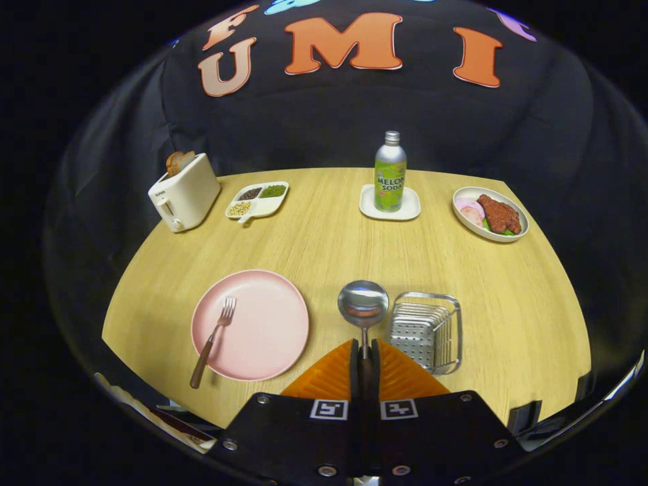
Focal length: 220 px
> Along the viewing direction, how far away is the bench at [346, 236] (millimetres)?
436 millimetres
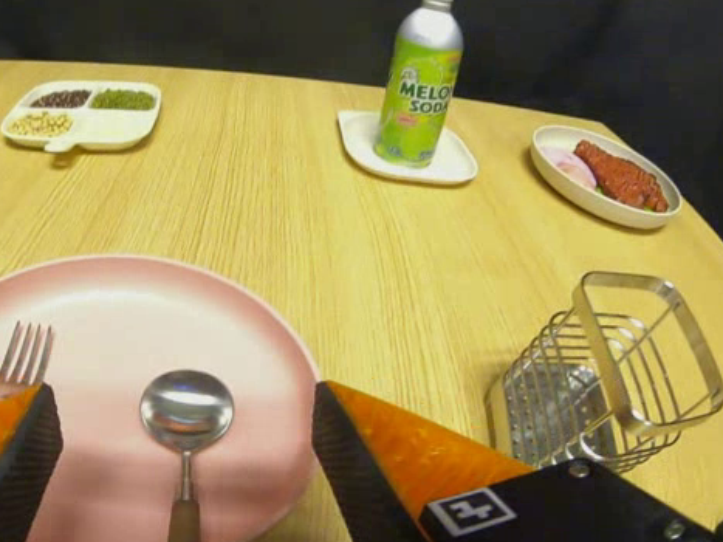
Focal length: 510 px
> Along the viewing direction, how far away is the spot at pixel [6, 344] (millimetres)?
225 millimetres
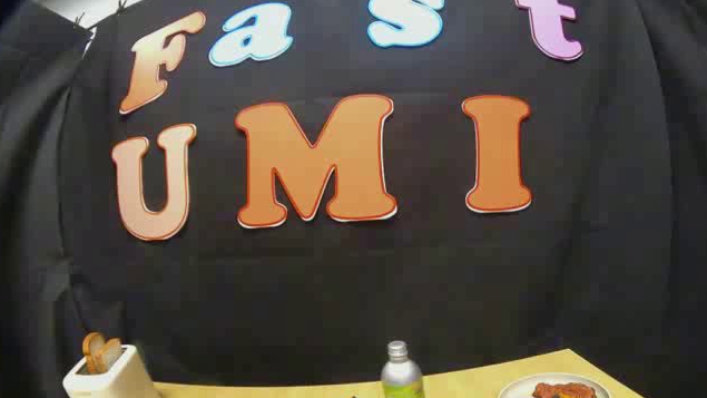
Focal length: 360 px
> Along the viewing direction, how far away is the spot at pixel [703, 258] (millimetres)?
555 millimetres
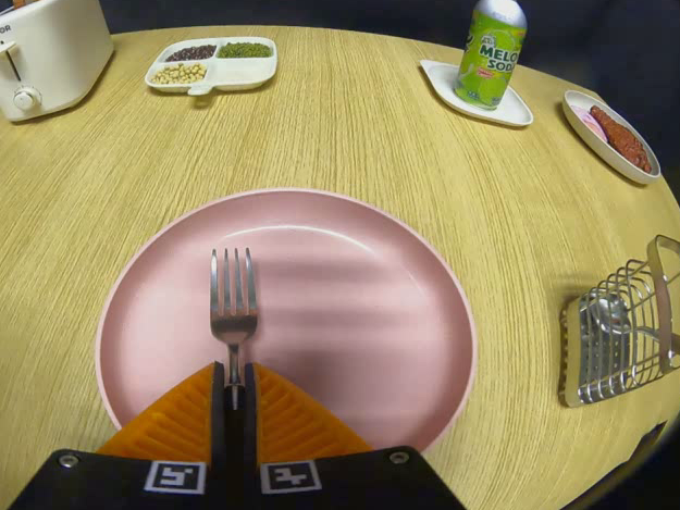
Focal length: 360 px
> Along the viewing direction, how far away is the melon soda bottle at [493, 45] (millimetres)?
298 millimetres
